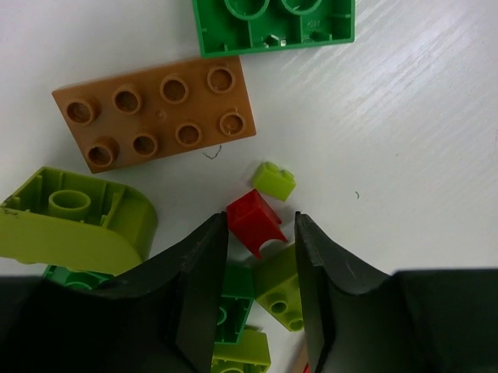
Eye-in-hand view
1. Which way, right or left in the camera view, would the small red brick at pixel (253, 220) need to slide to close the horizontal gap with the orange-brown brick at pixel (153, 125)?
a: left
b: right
a
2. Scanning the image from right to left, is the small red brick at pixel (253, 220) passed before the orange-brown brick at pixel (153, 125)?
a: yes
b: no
a
